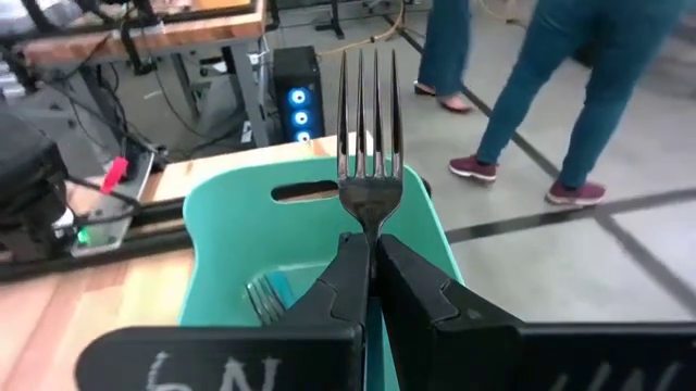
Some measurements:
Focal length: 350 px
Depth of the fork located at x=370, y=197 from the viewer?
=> 0.11 m.
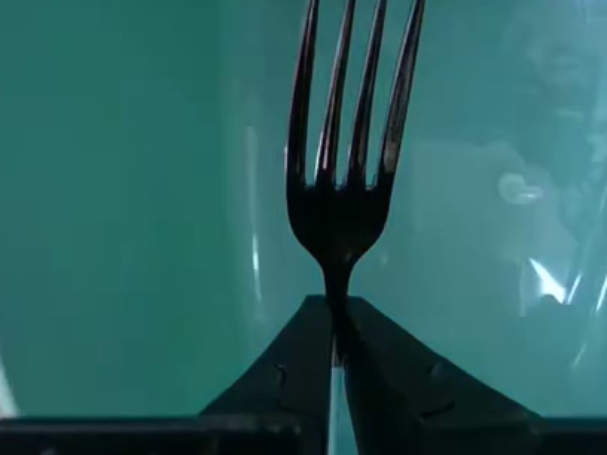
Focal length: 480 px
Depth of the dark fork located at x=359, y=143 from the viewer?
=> 0.10 m.
